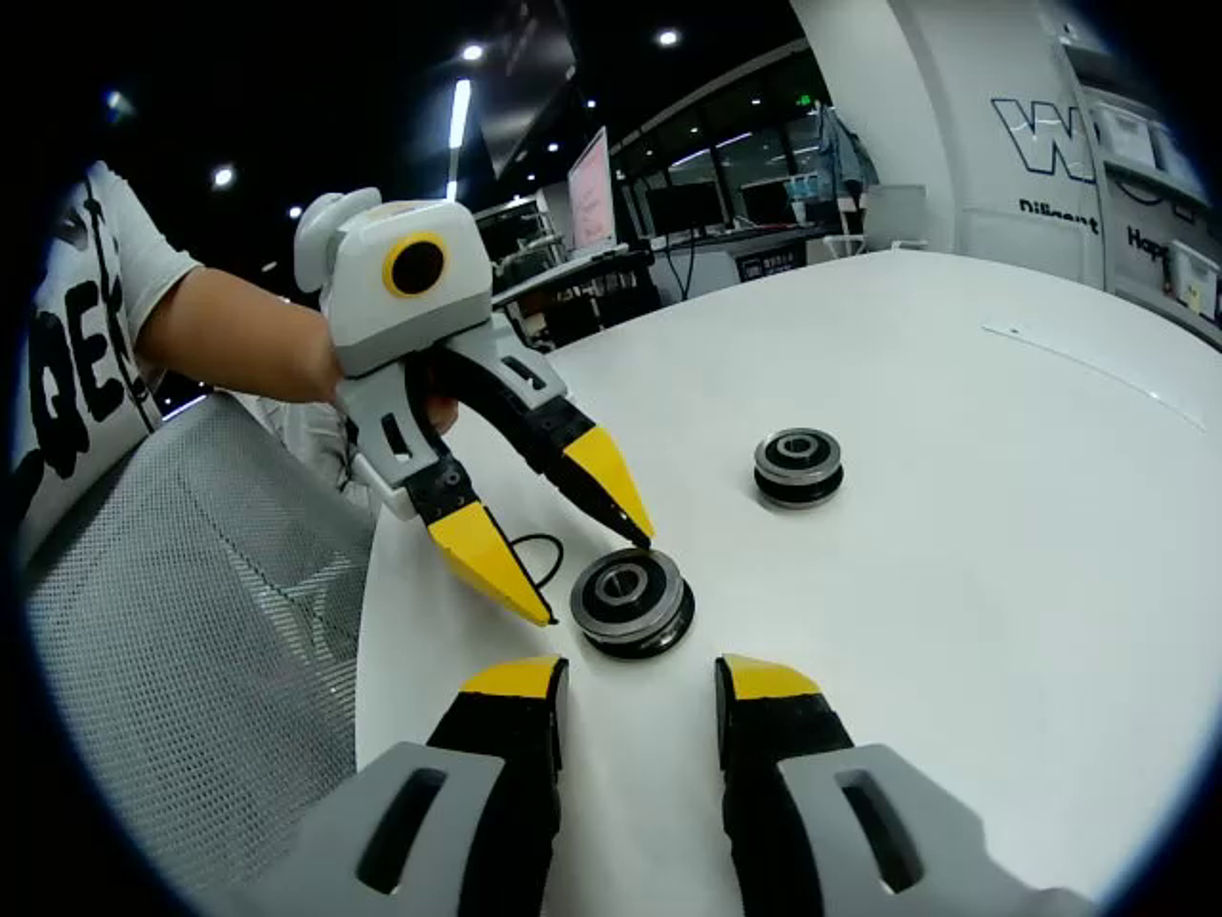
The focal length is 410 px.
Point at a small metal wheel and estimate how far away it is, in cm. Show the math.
Position in the image: (634, 606)
Endpoints: (585, 635), (679, 573)
Span in the image = sqrt((679 - 585)**2 + (635 - 573)**2) = 113 px
Physical span ~ 3.9 cm
Distance = focal length * physical span / span in the image = 410 * 3.9 / 113 = 14.2 cm
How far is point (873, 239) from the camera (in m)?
1.70
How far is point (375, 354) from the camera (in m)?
0.14
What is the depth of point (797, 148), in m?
2.50
